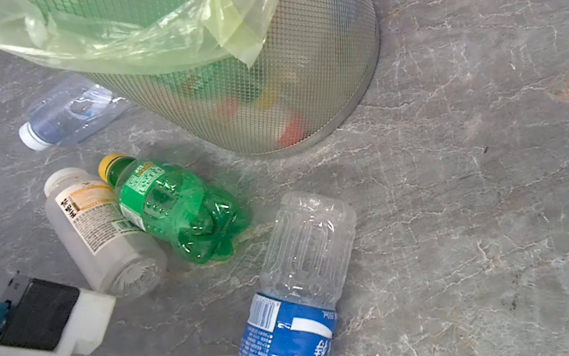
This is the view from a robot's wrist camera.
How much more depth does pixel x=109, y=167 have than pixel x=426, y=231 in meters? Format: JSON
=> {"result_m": 0.130}
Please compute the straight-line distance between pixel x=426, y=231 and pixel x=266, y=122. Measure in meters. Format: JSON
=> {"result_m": 0.152}
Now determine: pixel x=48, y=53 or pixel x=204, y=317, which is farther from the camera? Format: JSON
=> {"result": "pixel x=204, y=317"}
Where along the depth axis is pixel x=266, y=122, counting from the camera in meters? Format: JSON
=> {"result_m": 0.336}
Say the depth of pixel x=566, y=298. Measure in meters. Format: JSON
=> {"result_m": 0.249}
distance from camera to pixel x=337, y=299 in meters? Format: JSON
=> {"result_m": 0.316}
